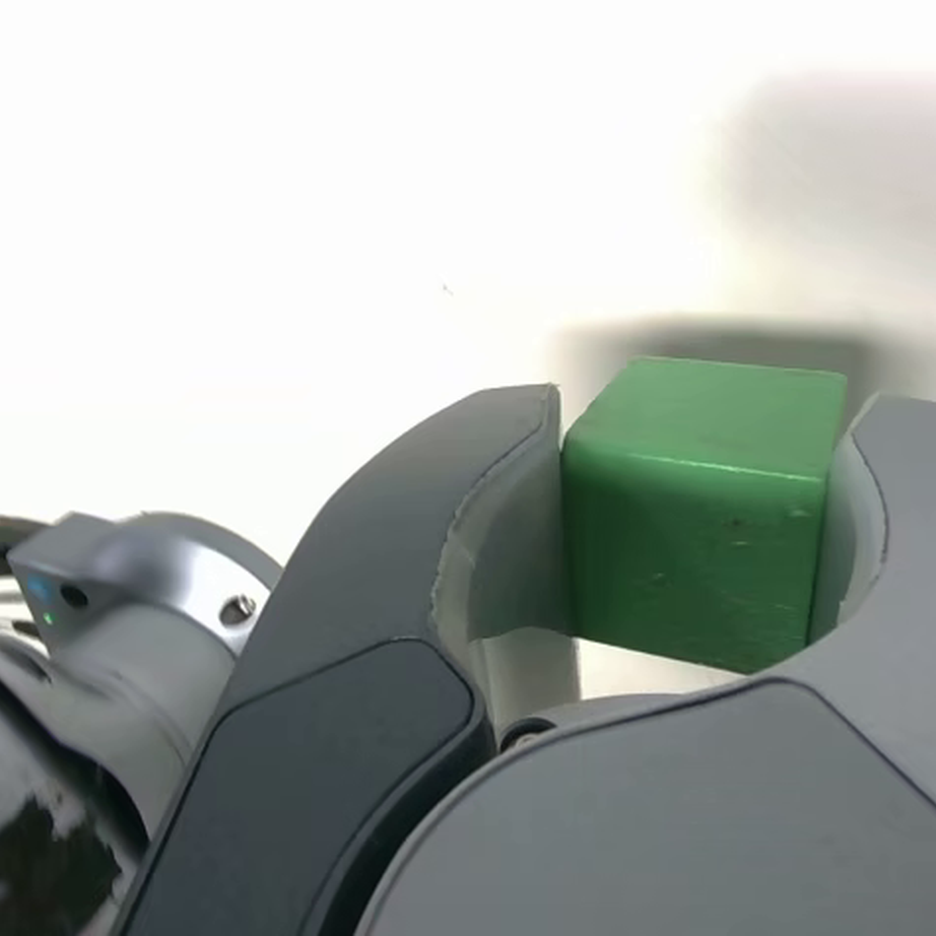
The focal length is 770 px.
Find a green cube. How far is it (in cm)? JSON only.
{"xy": [696, 462], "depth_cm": 10.7}
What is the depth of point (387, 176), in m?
0.193
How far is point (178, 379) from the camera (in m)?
0.246
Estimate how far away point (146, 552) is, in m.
0.269
